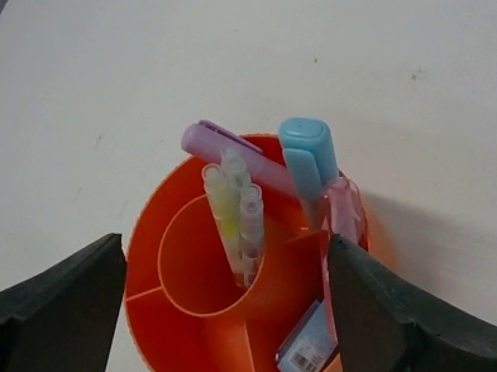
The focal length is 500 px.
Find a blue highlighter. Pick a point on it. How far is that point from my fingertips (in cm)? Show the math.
Where the fingertips would meet: pixel (224, 247), depth ≈ 14.9 cm
Blue highlighter: pixel (306, 143), depth ≈ 21.2 cm
Ahead = object depth - fingertip depth = 21.2 - 14.9 = 6.3 cm
Right of the fingertips ≈ 3.3 cm
Down from the fingertips ≈ -3.6 cm
Distance = √(ahead² + right² + down²) = √(6.3² + 3.3² + (-3.6)²) = 8.0 cm
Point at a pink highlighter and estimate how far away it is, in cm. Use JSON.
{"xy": [205, 139], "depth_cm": 27.0}
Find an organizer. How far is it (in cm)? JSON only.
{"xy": [209, 335], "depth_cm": 32.8}
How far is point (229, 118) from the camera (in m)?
0.42
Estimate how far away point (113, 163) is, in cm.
46.6
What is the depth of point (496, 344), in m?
0.07
